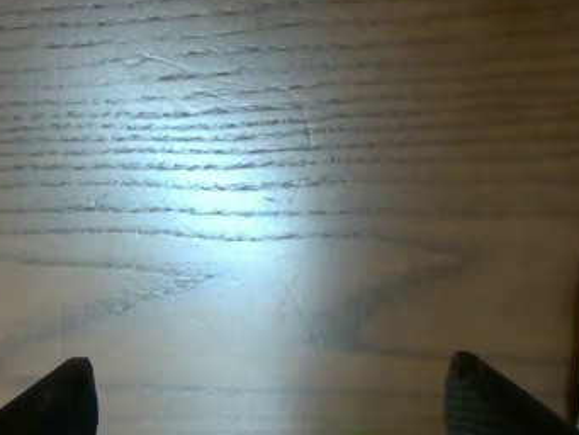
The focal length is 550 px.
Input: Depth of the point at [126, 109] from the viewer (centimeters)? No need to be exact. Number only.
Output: 15
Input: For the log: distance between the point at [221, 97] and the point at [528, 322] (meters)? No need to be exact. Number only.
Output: 0.14
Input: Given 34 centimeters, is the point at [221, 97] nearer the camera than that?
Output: yes
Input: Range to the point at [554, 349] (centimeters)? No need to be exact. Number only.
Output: 22
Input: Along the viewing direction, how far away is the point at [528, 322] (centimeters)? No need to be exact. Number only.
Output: 21
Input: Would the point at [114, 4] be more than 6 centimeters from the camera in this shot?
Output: yes
